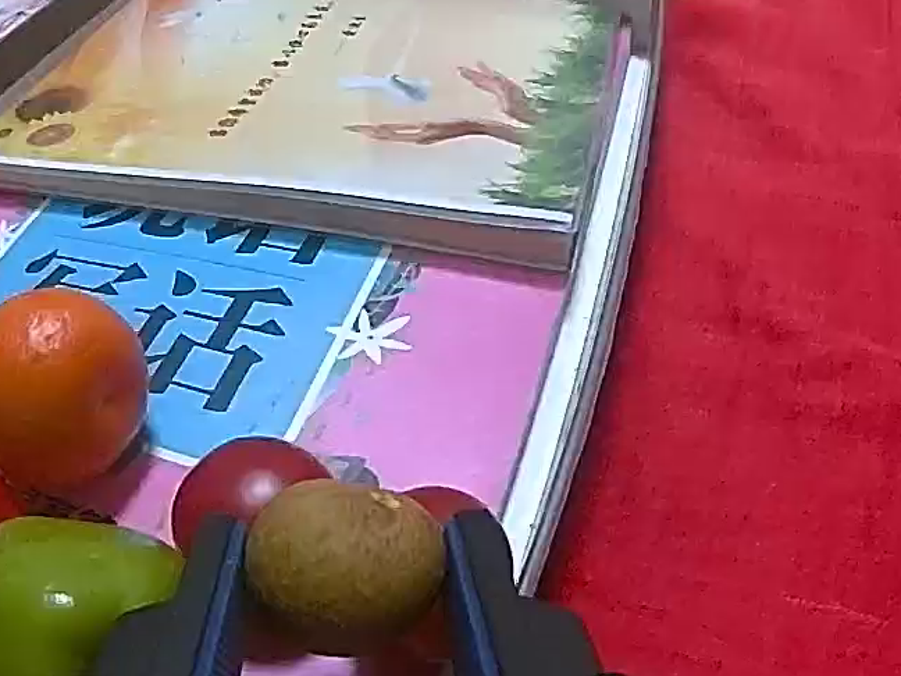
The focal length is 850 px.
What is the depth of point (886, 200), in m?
0.202
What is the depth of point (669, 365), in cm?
18.0
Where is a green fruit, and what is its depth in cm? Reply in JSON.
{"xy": [31, 602], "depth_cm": 11.1}
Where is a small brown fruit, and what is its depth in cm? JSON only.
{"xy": [341, 564], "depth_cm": 10.6}
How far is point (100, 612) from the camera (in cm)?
11.2
